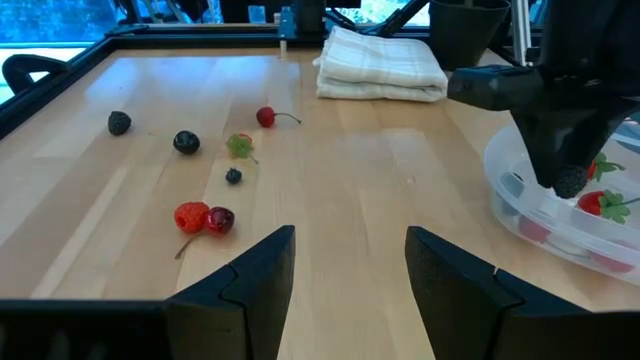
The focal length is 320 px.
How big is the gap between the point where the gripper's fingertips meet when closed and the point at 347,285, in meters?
0.125

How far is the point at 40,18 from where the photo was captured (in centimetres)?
253.6

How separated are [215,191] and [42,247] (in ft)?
0.434

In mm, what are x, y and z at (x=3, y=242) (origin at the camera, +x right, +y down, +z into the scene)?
(-243, 45, 244)

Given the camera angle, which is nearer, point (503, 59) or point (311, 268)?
point (311, 268)

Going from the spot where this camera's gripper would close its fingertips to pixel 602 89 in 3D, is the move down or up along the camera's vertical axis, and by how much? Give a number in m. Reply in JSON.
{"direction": "up", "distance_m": 0.076}

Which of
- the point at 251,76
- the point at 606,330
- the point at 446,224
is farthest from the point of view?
the point at 251,76

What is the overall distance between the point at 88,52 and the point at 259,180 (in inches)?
17.30

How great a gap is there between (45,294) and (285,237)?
21.8cm

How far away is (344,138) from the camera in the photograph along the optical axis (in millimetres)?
368

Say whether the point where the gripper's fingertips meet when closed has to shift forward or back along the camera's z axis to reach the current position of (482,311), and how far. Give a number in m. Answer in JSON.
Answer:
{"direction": "back", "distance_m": 0.046}

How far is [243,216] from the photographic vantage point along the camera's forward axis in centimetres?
27.2

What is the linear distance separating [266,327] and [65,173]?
335 millimetres

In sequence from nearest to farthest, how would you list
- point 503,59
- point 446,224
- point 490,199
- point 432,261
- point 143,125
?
point 432,261, point 446,224, point 490,199, point 143,125, point 503,59

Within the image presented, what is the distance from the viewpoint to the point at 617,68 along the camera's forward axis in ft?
0.612

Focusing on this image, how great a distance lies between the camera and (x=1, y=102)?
1.303 ft

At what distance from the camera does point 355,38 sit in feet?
1.605

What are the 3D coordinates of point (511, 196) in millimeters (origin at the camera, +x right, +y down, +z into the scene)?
(144, 10, 247)

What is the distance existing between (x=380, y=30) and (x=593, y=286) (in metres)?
0.522

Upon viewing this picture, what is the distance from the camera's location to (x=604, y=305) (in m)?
0.215

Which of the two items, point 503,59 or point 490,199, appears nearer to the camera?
point 490,199

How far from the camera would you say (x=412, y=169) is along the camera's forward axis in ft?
1.074

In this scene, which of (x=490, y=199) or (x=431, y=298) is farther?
(x=490, y=199)

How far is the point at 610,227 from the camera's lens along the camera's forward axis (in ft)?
0.669

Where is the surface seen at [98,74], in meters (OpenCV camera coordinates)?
(-0.344, -0.167, 0.491)

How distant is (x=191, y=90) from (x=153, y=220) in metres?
0.254

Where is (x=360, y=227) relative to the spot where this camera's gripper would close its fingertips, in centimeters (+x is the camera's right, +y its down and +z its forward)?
(2.1, 1.7, 15.6)
